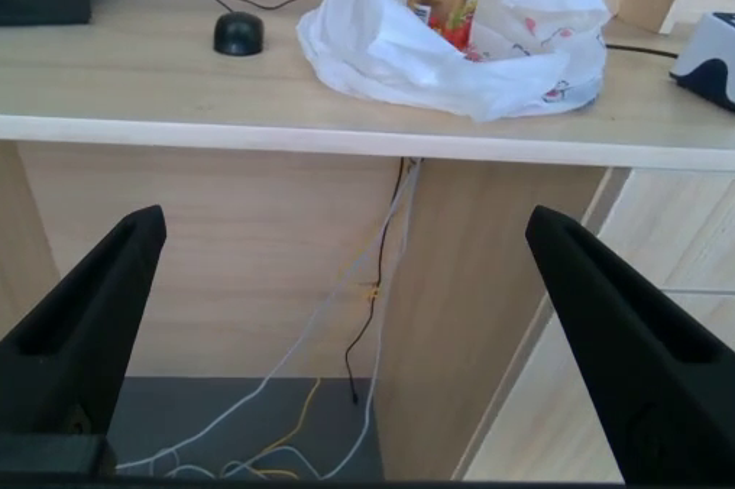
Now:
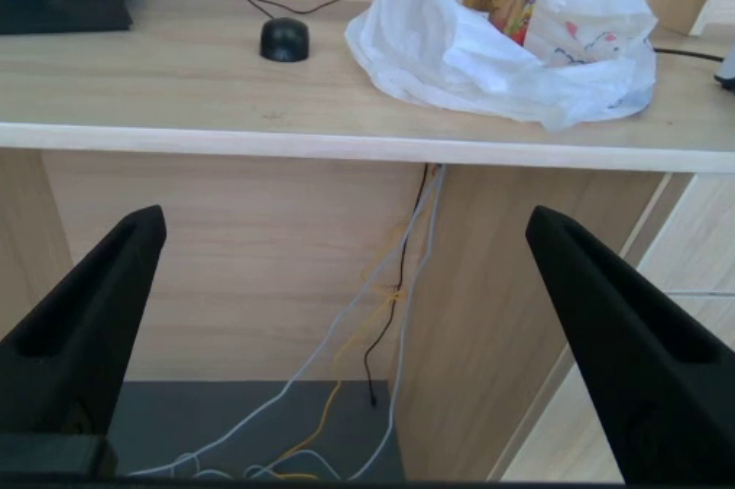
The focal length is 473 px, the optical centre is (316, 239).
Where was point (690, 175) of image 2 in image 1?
[628, 170]
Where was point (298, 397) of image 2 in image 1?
[276, 393]
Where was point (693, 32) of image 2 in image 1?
[663, 30]
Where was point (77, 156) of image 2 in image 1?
[53, 151]
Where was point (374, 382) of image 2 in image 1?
[355, 380]
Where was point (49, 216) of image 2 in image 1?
[26, 209]
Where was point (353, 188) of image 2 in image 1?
[329, 185]
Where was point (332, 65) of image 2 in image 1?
[284, 59]
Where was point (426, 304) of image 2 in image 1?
[402, 301]
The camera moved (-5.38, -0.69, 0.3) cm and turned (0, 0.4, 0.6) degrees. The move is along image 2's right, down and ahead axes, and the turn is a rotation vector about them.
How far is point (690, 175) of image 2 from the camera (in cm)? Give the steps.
In image 1: (628, 170)
Lens distortion: small
Corrected for the turn = (628, 170) rotated by (0, -0.4, -0.6) degrees = (623, 167)
Parallax in x = 623 − 690 = -67 px
Pixels from centre = 623 − 316 = 307 px
Depth = (focal length × move right − pixels from centre × move ahead) / parallax = (473 × (-5.38) − 307 × 0.3) / (-67) = (-2544.74 − 92.1) / (-67) = -2636.84 / (-67) = 39.4 cm
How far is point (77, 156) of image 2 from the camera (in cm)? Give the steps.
In image 1: (53, 151)
Lens distortion: small
Corrected for the turn = (53, 151) rotated by (0, -0.4, -0.6) degrees = (48, 153)
Parallax in x = 48 − 77 = -29 px
Pixels from centre = 48 − 316 = -268 px
Depth = (focal length × move right − pixels from centre × move ahead) / parallax = (473 × (-5.38) − (-268) × 0.3) / (-29) = (-2544.74 − (-80.4)) / (-29) = -2464.34 / (-29) = 85.0 cm
